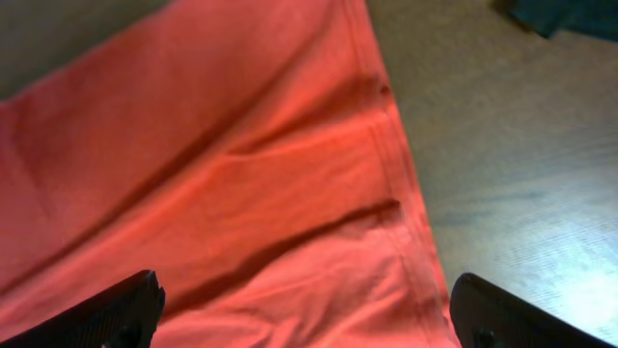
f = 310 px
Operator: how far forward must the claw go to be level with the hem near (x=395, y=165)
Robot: The hem near (x=395, y=165) is 5.4in ahead.
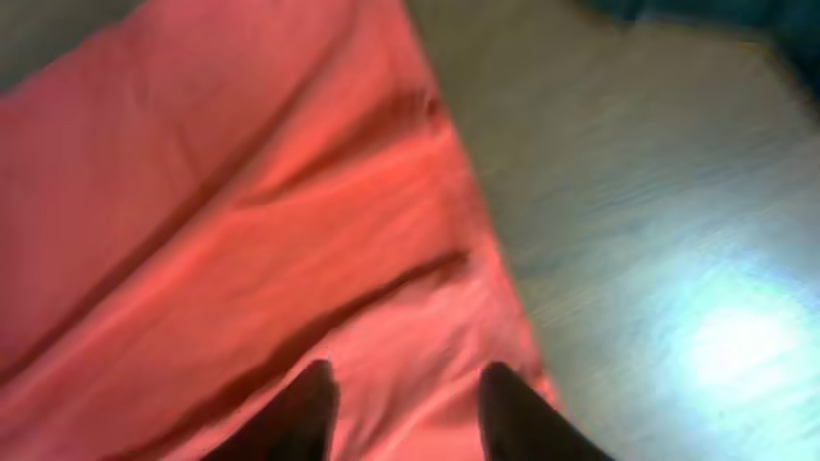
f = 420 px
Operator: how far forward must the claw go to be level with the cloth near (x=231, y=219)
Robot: The cloth near (x=231, y=219) is 6.1in ahead.
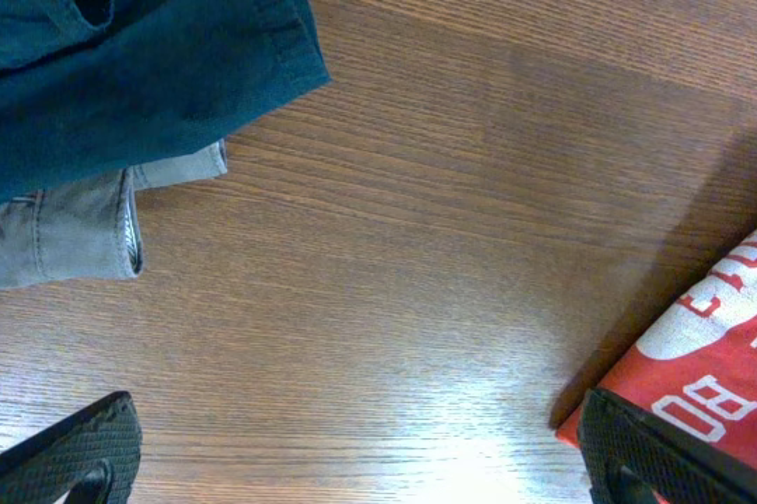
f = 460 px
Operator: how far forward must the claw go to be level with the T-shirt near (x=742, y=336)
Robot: The T-shirt near (x=742, y=336) is 6.0in ahead.
